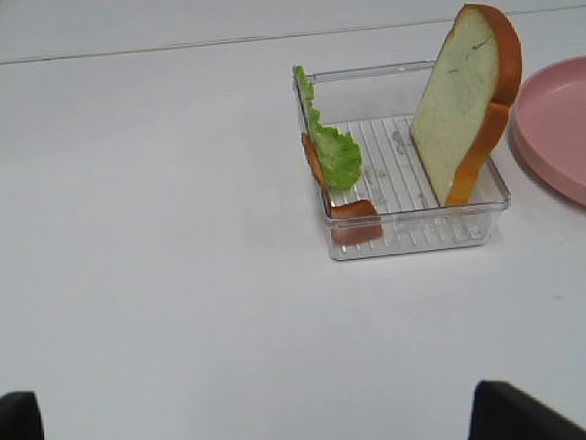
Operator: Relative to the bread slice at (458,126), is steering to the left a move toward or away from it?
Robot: away from
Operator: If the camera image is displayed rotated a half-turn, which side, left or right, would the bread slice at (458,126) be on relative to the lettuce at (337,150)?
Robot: left
